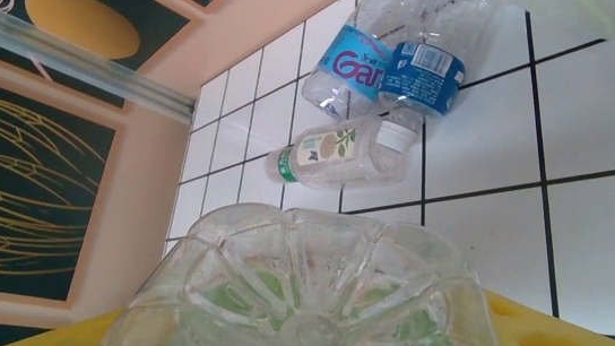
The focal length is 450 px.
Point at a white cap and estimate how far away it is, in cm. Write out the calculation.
Position in the image: (396, 137)
Edge pixels: (380, 131), (411, 143)
Size in pixels = √((411 − 380)² + (143 − 131)²) = 33 px
Real size ≈ 2.9 cm
Depth = focal length × real size / size in pixels = 450 × 2.9 / 33 = 39.5 cm
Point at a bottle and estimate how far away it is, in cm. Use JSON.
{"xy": [357, 152], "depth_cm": 39.1}
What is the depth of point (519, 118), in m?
0.344
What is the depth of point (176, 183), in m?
0.801
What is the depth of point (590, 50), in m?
0.319
